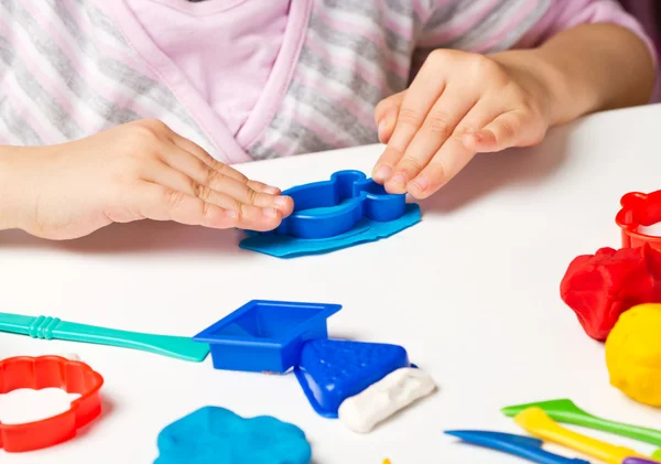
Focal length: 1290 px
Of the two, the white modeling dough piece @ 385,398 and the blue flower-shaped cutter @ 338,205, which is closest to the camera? The white modeling dough piece
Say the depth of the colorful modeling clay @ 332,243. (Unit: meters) 0.562 m
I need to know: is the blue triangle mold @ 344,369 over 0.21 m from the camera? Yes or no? Yes
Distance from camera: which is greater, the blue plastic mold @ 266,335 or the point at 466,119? The point at 466,119
